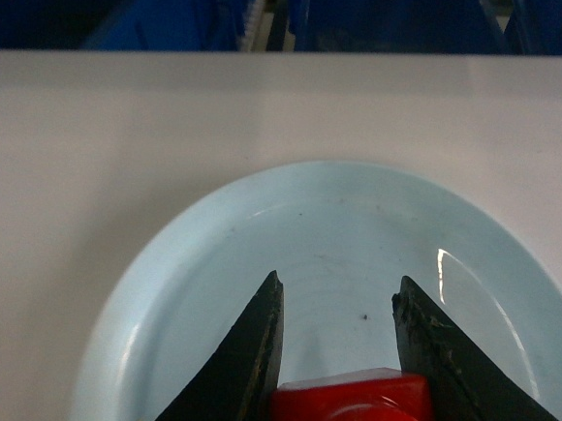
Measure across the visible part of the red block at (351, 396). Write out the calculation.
True size ≈ 3.1 cm
Edge pixels: (272, 396), (429, 396)
Size in the image = 429 - 272 = 157 px
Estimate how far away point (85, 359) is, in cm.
14.4
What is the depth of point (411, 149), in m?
0.213
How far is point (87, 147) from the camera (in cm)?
22.3
